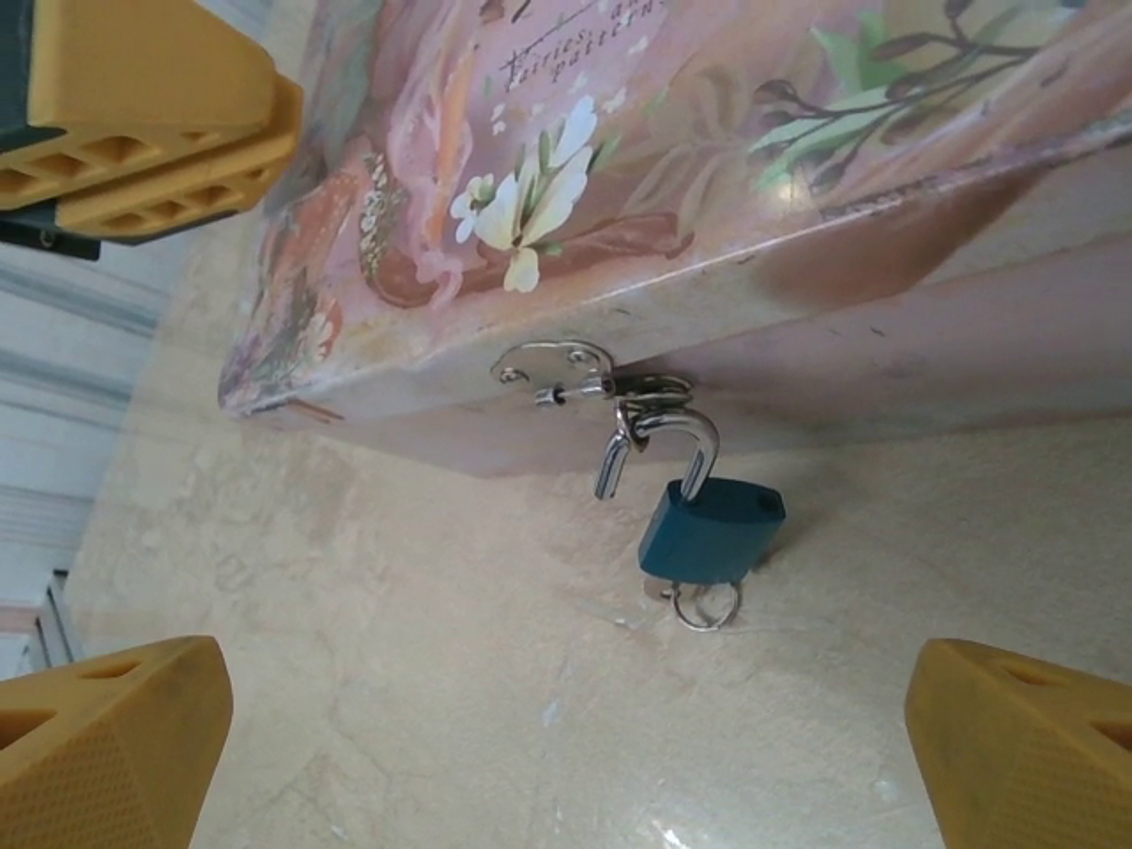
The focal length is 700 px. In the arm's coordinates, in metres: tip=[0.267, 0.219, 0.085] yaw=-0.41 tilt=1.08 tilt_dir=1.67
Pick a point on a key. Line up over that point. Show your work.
Key: pixel (706, 604)
Going straight down, the gripper lands at: (809, 690)
Error right in the picture ≈ -0.023 m
Error up in the picture ≈ 0.020 m
Picture right, in the arm's axes = (cos(yaw), sin(yaw)) = (cos(-0.41), sin(-0.41)) = (0.917, -0.399)
Picture up, in the arm's axes = (-sin(yaw), cos(yaw)) = (0.399, 0.917)
Move = error right × picture right + error up × picture up = -0.023 × (0.917, -0.399) + 0.020 × (0.399, 0.917) = (-0.013, 0.028) m
New position = tip + move = (0.267, 0.219) + (-0.013, 0.028) = (0.254, 0.247) m
Distance to move = √((-0.013)² + 0.028²) = 0.031 m
Lined up before moving (within 0.02 m)? 0.031 ≥ 0.02, so no
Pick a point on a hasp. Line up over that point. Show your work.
Hasp: pixel (563, 372)
Going straight down, the gripper lands at: (809, 690)
Error right in the picture ≈ 0.000 m
Error up in the picture ≈ 0.045 m
Picture right, in the arm's axes = (cos(yaw), sin(yaw)) = (cos(-0.41), sin(-0.41)) = (0.917, -0.399)
Picture up, in the arm's axes = (-sin(yaw), cos(yaw)) = (0.399, 0.917)
Move = error right × picture right + error up × picture up = 0.000 × (0.917, -0.399) + 0.045 × (0.399, 0.917) = (0.018, 0.041) m
New position = tip + move = (0.267, 0.219) + (0.018, 0.041) = (0.285, 0.260) m
Distance to move = √(0.018² + 0.041²) = 0.045 m
Lined up before moving (within 0.02 m)? 0.045 ≥ 0.02, so no
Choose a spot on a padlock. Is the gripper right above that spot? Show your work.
Padlock: pixel (711, 527)
Going straight down, the gripper lands at: (809, 690)
Error right in the picture ≈ -0.003 m
Error up in the picture ≈ 0.029 m
Picture right, in the arm's axes = (cos(yaw), sin(yaw)) = (cos(-0.41), sin(-0.41)) = (0.917, -0.399)
Picture up, in the arm's axes = (-sin(yaw), cos(yaw)) = (0.399, 0.917)
Move = error right × picture right + error up × picture up = -0.003 × (0.917, -0.399) + 0.029 × (0.399, 0.917) = (0.009, 0.028) m
New position = tip + move = (0.267, 0.219) + (0.009, 0.028) = (0.276, 0.247) m
Distance to move = √(0.009² + 0.028²) = 0.029 m
Lined up (within 0.02 m)? 0.029 ≥ 0.02, so no
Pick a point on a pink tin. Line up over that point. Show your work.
Pink tin: pixel (708, 160)
Going straight down, the gripper lands at: (809, 690)
Error right in the picture ≈ 0.037 m (measured in the arm's xy plane; from this camera angle, the point appears left of the landing spot)
Error up in the picture ≈ 0.056 m
Picture right, in the arm's axes = (cos(yaw), sin(yaw)) = (cos(-0.41), sin(-0.41)) = (0.917, -0.399)
Picture up, in the arm's axes = (-sin(yaw), cos(yaw)) = (0.399, 0.917)
Move = error right × picture right + error up × picture up = 0.037 × (0.917, -0.399) + 0.056 × (0.399, 0.917) = (0.056, 0.037) m
New position = tip + move = (0.267, 0.219) + (0.056, 0.037) = (0.323, 0.256) m
Distance to move = √(0.056² + 0.037²) = 0.067 m
Lined up before moving (within 0.02 m)? 0.067 ≥ 0.02, so no
